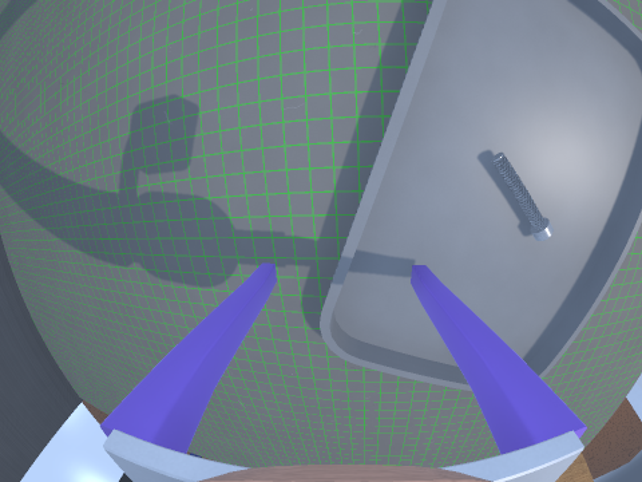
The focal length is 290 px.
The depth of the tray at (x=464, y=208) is 13.3 cm.
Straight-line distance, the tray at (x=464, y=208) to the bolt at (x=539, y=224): 4.3 cm.
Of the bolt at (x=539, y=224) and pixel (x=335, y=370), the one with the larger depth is pixel (x=335, y=370).
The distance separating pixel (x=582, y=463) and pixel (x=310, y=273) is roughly 257.6 cm.
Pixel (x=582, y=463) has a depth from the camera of 96.8 cm.
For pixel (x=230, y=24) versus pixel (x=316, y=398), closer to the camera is pixel (x=230, y=24).
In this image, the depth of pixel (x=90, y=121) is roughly 16.1 cm.
